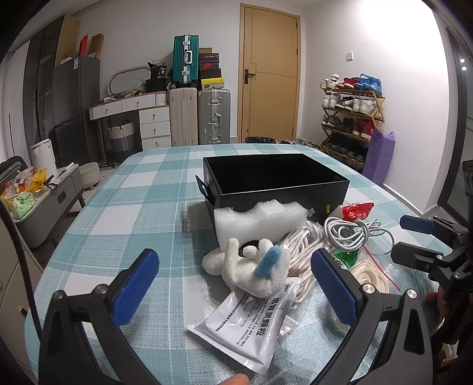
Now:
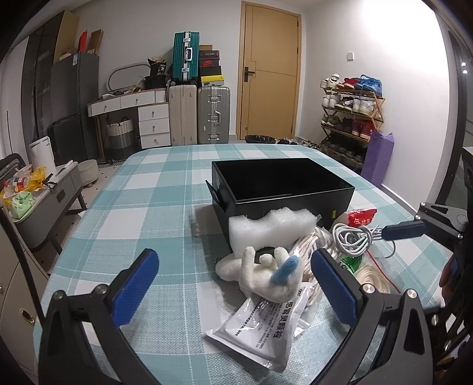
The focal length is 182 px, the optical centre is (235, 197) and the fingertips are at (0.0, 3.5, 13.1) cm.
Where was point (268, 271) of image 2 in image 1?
[252, 264]
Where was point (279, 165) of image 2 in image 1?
[272, 160]
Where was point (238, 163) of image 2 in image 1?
[229, 158]
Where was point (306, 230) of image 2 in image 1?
[296, 223]
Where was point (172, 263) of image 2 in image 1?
[161, 257]
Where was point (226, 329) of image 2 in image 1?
[207, 324]
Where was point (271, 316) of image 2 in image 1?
[256, 313]
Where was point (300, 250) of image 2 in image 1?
[290, 244]
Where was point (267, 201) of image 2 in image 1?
[253, 192]
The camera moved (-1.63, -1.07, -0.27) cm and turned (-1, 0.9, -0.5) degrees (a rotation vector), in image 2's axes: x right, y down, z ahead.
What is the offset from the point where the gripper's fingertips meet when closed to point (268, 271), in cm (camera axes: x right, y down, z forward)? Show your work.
Same point in image 1: (252, 264)
Lens distortion: small
Without the rotation = (252, 264) rotated by (1, -0.9, 0.5) degrees = (248, 260)
Shift in x = 248 - 268 = -20 px
Pixels from centre = 248 - 235 = 13 px
Depth = (focal length · move right - pixels from centre · move ahead) / shift = (182 · (-1.63) - 13 · (-0.27)) / (-20) = (-296.66 - (-3.51)) / (-20) = -293.15 / (-20) = 14.7 cm
Right of the camera ≈ 2.9 cm
Down from the camera ≈ 6.5 cm
From the fingertips = (right, down, depth) - fingertips = (2.9, 6.5, 14.7) - (0.0, 3.5, 13.1) = (2.9, 3.0, 1.6) cm
If I closed now, would that point be between the fingertips? no
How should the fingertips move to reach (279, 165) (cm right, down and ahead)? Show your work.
Same point in image 1: (272, 160)
Lens distortion: small
Without the rotation = (272, 160) rotated by (1, -0.9, 0.5) degrees = (269, 157)
Shift in x = 269 - 279 = -10 px
Pixels from centre = 269 - 235 = 34 px
Depth = (focal length · move right - pixels from centre · move ahead) / shift = (182 · (-1.63) - 34 · (-0.27)) / (-10) = (-296.66 - (-9.18)) / (-10) = -287.48 / (-10) = 28.7 cm
Right of the camera ≈ 7.2 cm
Down from the camera ≈ -5.2 cm
From the fingertips = (right, down, depth) - fingertips = (7.2, -5.2, 28.7) - (0.0, 3.5, 13.1) = (7.2, -8.7, 15.6) cm
If I closed now, would that point be between the fingertips? no
